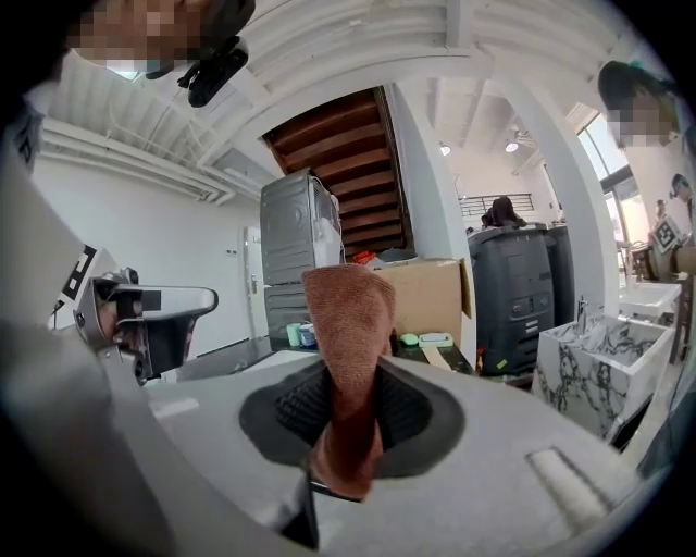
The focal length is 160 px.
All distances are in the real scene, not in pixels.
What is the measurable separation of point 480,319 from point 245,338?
3078 millimetres

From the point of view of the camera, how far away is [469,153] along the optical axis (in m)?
2.278

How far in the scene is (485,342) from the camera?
2.699 ft

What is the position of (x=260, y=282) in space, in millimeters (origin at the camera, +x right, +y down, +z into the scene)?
(-1720, 151, 2795)

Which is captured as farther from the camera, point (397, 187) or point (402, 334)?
point (397, 187)

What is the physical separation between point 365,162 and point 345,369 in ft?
6.653

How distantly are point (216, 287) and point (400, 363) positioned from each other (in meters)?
2.827

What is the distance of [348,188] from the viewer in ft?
6.333

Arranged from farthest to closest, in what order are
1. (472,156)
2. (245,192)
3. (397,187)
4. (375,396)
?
(472,156), (245,192), (397,187), (375,396)

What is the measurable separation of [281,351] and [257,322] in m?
2.404

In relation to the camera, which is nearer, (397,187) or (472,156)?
(397,187)

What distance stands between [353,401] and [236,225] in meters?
3.245

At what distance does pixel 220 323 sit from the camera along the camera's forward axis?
1978mm

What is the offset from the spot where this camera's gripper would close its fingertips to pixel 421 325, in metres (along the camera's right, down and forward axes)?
(0.289, 0.161, 0.528)

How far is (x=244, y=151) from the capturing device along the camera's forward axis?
1381mm

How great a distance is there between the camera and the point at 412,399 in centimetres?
6.2

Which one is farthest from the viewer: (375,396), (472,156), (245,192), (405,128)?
(472,156)

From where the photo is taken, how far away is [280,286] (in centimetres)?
114.0

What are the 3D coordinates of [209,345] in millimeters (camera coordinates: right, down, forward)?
(-2015, 998, 1750)

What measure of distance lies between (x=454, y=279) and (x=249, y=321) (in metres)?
2.988

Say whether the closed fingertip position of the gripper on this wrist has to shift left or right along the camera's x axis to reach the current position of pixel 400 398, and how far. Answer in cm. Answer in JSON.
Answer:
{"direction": "right", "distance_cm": 3.1}

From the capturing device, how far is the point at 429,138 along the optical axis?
79.7 cm

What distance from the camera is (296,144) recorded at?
1.505 m

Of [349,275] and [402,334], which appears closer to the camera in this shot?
[349,275]

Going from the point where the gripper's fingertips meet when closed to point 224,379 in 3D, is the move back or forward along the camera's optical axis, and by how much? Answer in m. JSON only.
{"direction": "back", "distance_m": 0.049}

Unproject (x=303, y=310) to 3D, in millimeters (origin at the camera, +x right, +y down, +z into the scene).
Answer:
(-337, 249, 1077)

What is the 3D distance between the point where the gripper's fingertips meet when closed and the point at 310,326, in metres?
0.622
